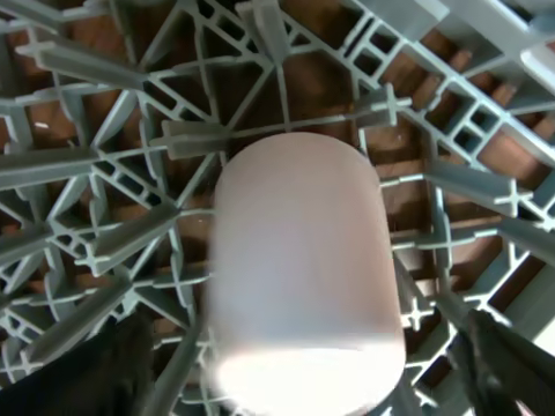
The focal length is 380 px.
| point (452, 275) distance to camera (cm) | 22.1 |
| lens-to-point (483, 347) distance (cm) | 7.9 |
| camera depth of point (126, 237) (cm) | 16.1 |
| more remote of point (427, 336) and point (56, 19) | point (427, 336) |
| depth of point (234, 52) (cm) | 19.9 |
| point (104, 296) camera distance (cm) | 20.0 |
